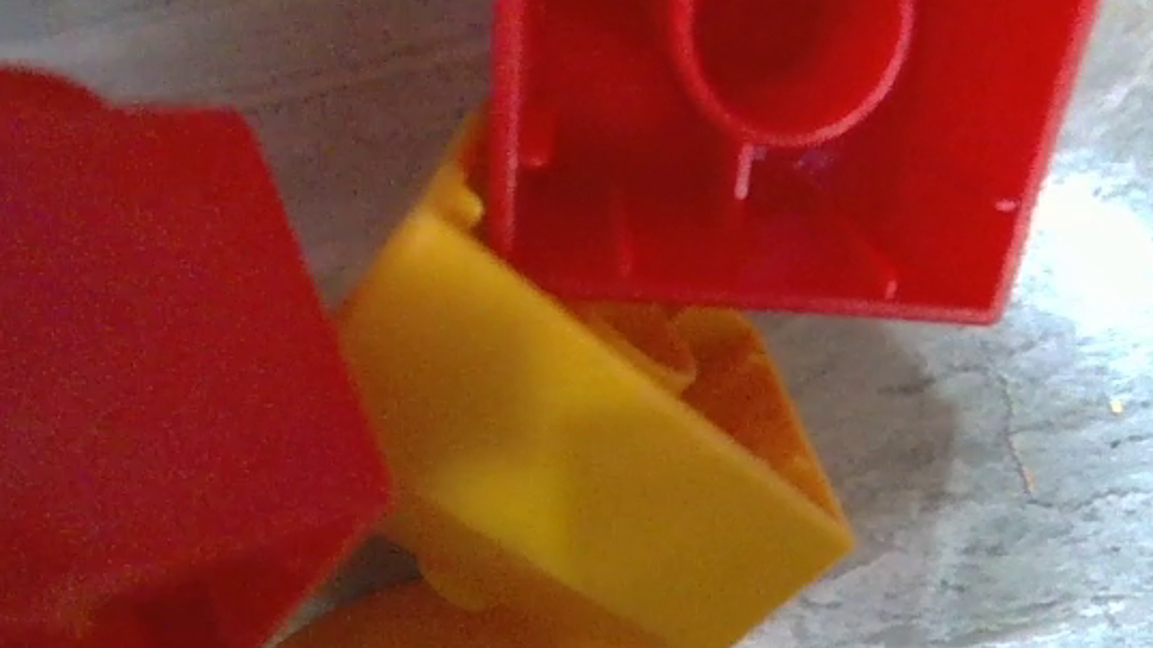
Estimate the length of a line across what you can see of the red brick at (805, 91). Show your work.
Actual size ≈ 3.1 cm
Edge pixels: (495, 73), (1063, 106)
Size in pixels = sqrt((1063 - 495)^2 + (106 - 73)^2) = 569 px
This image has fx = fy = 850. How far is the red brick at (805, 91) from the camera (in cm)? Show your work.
Distance from the camera = focal length * actual size / size in pixels = 850 * 3.1 / 569 = 4.6 cm
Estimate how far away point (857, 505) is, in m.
0.089
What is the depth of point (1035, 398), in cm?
8.5
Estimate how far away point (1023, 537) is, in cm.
9.3
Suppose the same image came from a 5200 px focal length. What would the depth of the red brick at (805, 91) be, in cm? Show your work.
Distance from the camera = focal length * actual size / size in pixels = 5200 * 3.1 / 569 = 28.3 cm
